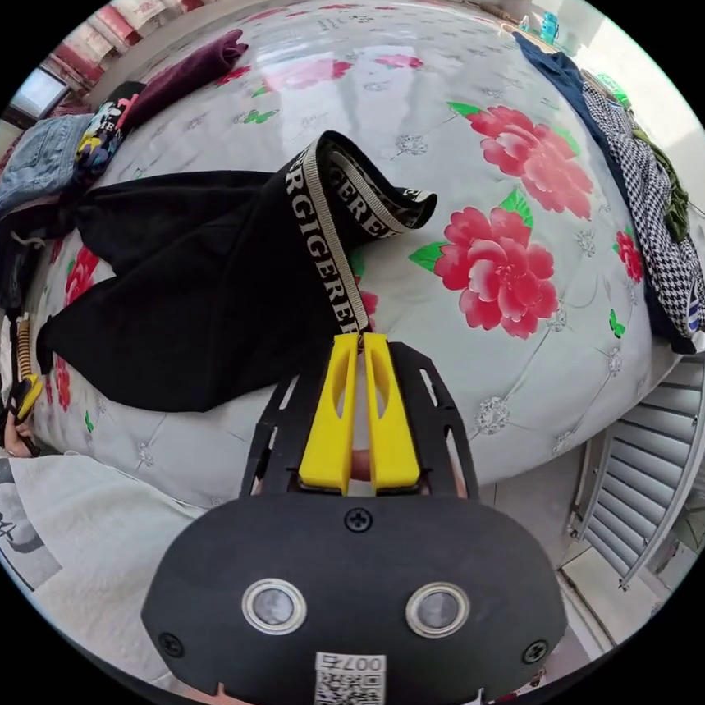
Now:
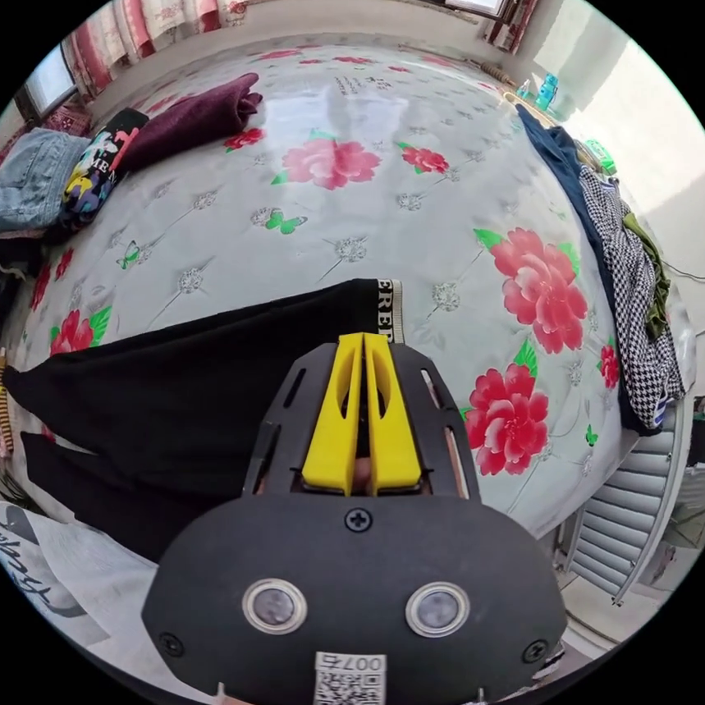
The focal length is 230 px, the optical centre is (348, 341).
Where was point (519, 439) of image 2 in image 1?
[518, 293]
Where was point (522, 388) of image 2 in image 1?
[514, 235]
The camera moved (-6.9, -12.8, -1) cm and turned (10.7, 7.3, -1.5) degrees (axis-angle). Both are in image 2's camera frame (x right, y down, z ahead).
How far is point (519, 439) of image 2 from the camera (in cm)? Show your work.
In image 1: (518, 293)
Lens distortion: too large to triangulate
Estimated depth ≈ 22.4 cm
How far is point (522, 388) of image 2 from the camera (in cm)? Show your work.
In image 1: (514, 235)
Lens distortion: too large to triangulate
Estimated depth ≈ 23.9 cm
